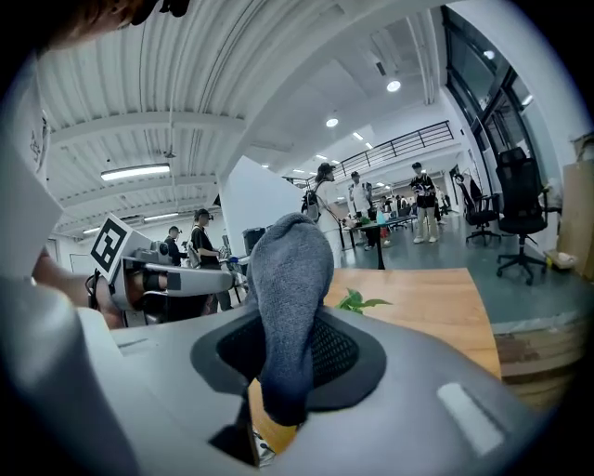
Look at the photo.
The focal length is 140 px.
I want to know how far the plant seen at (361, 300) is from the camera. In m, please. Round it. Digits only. 0.4
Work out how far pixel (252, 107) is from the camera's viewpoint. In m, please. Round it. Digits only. 1.4
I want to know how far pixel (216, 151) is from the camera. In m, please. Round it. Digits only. 2.2
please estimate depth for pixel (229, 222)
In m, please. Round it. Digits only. 3.1
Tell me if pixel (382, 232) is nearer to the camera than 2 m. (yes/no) No
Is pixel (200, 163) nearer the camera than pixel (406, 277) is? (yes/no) No
